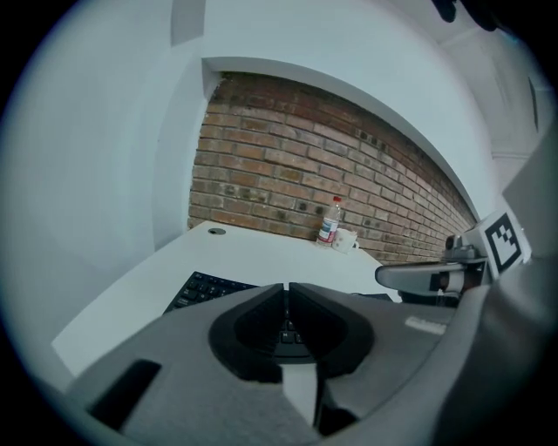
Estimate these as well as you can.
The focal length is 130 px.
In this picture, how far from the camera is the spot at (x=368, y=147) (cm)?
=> Approx. 52.4 centimeters.
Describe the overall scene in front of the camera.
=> A white desk stands against a wall with an exposed brick section framed by plain pale walls. A bottle and a white mug sit toward the back of the desk, and a black keyboard lies nearer the camera. Gripper parts fill the bottom of the view, and a device with a black-and-white square marker is on the right.
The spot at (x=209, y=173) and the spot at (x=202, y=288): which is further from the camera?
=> The spot at (x=209, y=173).
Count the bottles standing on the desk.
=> One bottle
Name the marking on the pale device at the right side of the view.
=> A black-and-white square fiducial marker
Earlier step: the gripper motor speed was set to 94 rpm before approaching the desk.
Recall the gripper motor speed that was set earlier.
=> The gripper motor speed was set to 94 rpm.
